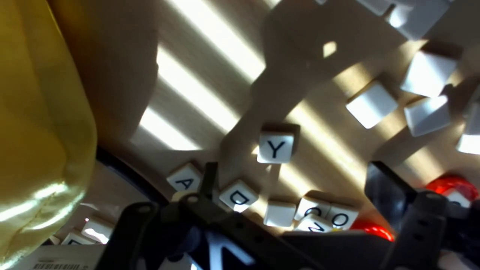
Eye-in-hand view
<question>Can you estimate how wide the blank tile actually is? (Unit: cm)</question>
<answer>Approx. 1.8 centimeters</answer>
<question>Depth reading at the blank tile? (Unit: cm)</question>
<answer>Approx. 17.8 centimeters</answer>
